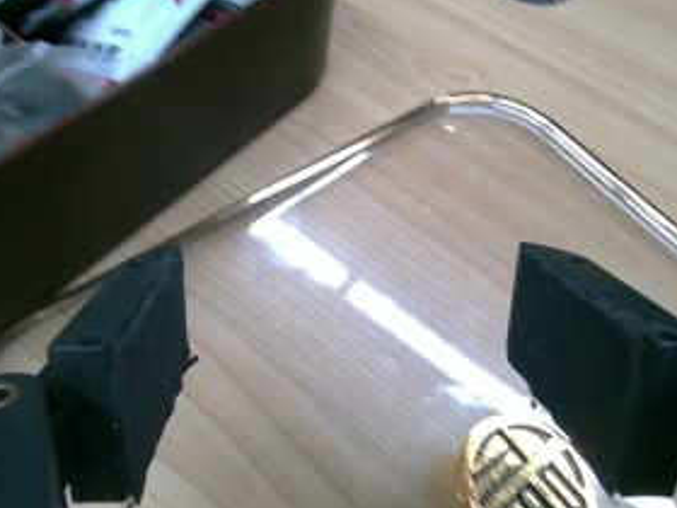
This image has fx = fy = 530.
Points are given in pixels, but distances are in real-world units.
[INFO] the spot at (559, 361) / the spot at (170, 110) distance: 5.0 in
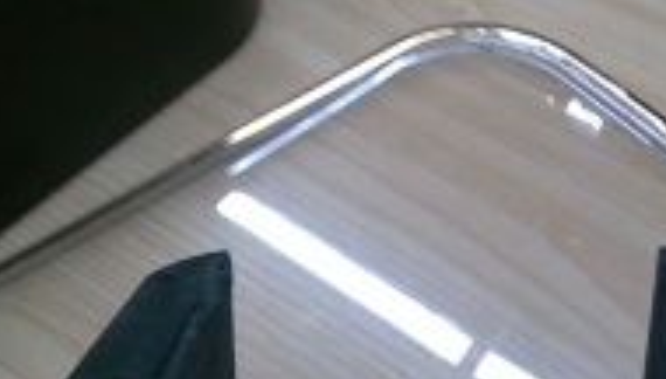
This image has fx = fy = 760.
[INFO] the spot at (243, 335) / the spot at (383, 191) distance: 2.2 in
